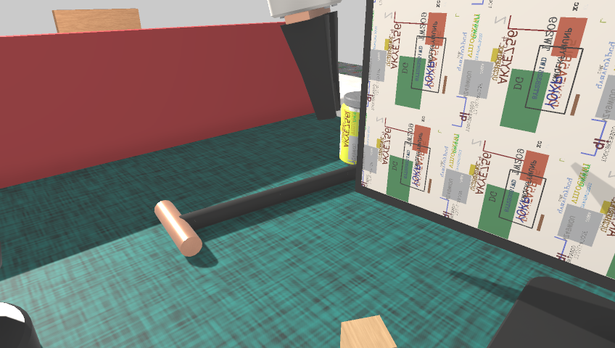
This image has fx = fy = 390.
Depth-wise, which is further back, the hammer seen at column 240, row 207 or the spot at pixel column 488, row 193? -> The hammer seen at column 240, row 207
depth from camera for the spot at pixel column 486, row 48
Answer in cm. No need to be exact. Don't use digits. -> Thirty-two centimetres
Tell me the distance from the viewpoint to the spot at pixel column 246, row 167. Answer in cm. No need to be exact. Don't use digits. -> Seventy-two centimetres
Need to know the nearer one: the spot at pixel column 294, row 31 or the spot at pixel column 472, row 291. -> The spot at pixel column 294, row 31
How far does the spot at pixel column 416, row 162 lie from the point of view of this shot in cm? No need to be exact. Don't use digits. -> Forty centimetres
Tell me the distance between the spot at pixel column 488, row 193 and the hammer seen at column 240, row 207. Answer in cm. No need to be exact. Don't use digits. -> Thirty-two centimetres
